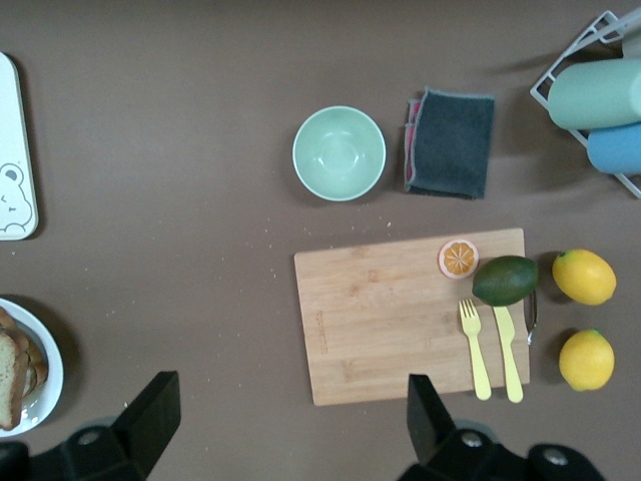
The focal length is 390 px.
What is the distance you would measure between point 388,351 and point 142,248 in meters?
0.40

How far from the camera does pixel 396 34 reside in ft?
1.74

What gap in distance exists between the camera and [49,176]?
0.57 meters

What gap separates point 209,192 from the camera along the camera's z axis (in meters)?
0.56

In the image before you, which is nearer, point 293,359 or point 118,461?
point 118,461

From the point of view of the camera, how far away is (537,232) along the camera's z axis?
0.56 m

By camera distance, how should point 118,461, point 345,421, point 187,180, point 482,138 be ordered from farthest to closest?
point 345,421, point 187,180, point 482,138, point 118,461

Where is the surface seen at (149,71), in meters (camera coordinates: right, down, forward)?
(-0.245, -0.241, 0.543)

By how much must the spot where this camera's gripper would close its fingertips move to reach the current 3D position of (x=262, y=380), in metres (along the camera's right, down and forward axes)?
(-0.083, 0.156, 0.440)

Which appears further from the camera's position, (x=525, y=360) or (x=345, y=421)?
(x=345, y=421)

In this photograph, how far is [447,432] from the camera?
0.366ft

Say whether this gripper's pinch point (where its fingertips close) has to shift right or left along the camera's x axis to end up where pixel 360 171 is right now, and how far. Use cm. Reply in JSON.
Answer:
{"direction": "right", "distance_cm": 6.2}

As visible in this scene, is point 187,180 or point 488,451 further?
point 187,180

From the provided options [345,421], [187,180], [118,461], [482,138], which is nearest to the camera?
[118,461]

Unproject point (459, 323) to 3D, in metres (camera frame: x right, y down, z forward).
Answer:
(0.199, 0.118, 0.565)

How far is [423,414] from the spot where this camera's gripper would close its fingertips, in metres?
0.06

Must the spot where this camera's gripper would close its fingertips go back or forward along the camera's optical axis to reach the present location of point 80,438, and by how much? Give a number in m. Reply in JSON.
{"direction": "back", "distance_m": 0.061}

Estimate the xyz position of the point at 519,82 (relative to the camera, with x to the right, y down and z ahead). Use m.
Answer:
(0.272, -0.221, 0.533)

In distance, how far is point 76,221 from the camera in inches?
22.66

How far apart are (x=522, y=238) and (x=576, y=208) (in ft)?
0.31

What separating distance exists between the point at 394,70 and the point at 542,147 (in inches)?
9.29

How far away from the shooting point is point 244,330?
59.2 cm

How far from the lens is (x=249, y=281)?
0.58 m

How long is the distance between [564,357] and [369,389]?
0.29m

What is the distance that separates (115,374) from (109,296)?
128 millimetres

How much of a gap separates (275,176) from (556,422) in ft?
1.88

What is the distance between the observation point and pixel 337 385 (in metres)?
0.58
